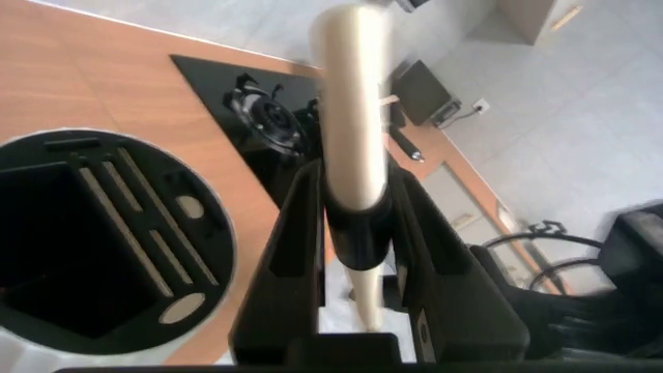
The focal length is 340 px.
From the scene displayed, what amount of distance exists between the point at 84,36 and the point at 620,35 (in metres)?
1.873

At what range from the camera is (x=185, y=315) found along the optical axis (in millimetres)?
185

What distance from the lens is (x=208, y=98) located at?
605 millimetres

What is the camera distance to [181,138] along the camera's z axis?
0.512 m

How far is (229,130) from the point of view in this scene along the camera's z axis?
1.962ft

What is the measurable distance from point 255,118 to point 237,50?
244mm

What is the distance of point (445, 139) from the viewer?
1736 mm

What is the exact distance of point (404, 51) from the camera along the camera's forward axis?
54.42 inches

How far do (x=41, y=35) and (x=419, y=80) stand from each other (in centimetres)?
140.7

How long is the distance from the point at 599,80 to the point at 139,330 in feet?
6.257

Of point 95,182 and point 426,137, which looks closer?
point 95,182

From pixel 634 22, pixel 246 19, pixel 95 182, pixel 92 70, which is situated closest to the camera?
pixel 95 182

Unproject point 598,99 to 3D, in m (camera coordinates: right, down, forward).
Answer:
(1.194, -0.399, 1.486)

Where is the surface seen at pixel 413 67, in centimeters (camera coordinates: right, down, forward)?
(38.7, -56.4, 156.3)

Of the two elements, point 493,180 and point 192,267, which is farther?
point 493,180

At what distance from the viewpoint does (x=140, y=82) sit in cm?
51.4

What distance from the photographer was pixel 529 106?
5.266 feet

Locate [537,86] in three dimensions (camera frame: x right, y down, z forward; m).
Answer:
(0.973, -0.485, 1.575)

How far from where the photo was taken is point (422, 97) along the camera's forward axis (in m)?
1.574

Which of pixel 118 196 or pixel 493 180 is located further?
pixel 493 180

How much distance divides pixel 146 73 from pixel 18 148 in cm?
41.4

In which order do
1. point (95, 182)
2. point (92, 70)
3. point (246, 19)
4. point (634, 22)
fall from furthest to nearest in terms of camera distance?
point (634, 22) > point (246, 19) > point (92, 70) > point (95, 182)

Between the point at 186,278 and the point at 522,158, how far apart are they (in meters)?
1.805
